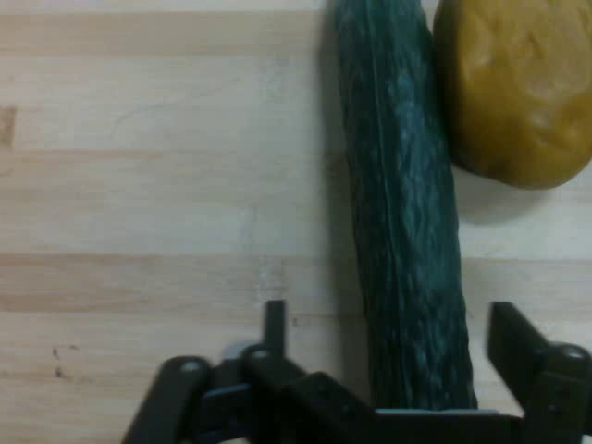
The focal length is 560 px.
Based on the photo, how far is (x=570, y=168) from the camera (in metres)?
0.20

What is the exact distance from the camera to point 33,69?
25.3 centimetres

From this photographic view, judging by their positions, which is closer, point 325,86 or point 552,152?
point 552,152

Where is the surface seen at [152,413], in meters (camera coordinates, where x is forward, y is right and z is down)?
(0.109, -0.028, 0.037)

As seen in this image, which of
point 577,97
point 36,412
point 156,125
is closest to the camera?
point 577,97

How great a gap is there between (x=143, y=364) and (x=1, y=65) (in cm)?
15.1

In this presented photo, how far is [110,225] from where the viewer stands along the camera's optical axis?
0.23m

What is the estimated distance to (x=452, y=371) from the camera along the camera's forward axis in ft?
0.58

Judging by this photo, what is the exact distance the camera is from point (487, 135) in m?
0.20

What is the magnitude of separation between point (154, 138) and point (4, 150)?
0.214 ft

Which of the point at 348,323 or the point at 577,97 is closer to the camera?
the point at 577,97

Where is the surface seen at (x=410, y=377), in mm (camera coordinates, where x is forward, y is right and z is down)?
(177, 36, 49)

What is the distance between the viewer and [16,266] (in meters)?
0.23

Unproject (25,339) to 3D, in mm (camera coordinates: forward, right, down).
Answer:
(222, -107, 47)

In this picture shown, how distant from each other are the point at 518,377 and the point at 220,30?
0.19 metres

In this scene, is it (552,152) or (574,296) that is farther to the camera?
(574,296)

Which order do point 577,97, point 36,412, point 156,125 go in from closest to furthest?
point 577,97 < point 36,412 < point 156,125

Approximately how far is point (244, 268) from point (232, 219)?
2.1 cm

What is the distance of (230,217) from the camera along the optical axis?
9.10 inches

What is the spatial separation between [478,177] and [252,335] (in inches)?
4.39

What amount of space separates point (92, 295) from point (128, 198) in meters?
0.04

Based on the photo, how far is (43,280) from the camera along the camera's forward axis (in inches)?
8.97

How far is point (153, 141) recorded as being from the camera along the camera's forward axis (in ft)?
0.79
